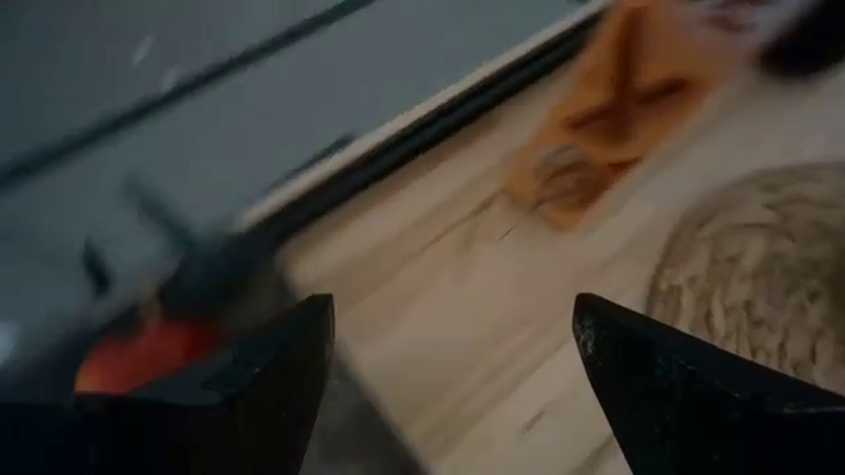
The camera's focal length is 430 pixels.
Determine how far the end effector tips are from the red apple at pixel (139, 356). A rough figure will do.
Approximately 8 in.
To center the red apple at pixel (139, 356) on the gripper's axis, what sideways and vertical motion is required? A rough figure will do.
Left: 6 in, down: 3 in.
